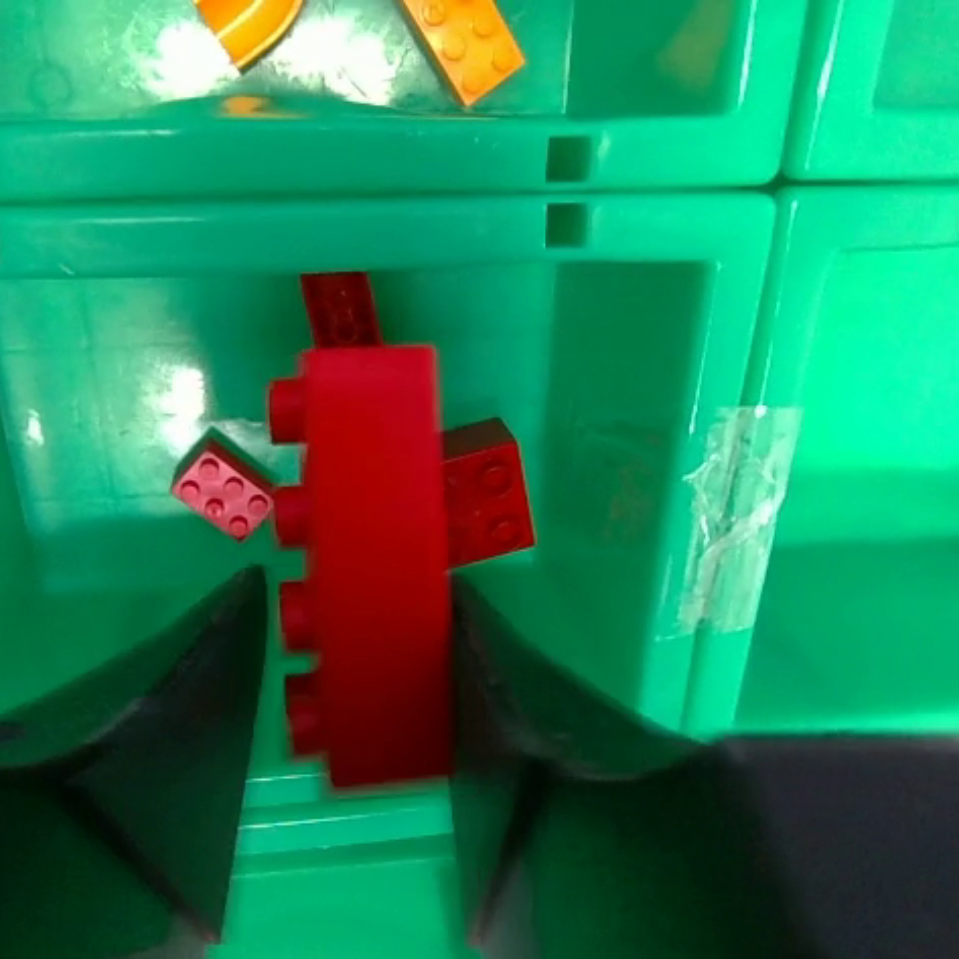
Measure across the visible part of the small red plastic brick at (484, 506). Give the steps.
Actual size ~ 3.5 cm
Opposite edges: (470, 427), (494, 557)
Size in the image = sqrt((494 - 470)**2 + (557 - 427)**2) = 132 px
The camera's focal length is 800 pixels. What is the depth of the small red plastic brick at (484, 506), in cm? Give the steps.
Distance = focal length * actual size / size in the image = 800 * 3.5 / 132 = 21.2 cm
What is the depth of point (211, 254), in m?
0.120
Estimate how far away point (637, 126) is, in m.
0.119
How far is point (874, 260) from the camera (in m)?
0.210
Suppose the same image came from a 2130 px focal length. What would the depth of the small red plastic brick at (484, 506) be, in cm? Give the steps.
Distance = focal length * actual size / size in the image = 2130 * 3.5 / 132 = 56.5 cm
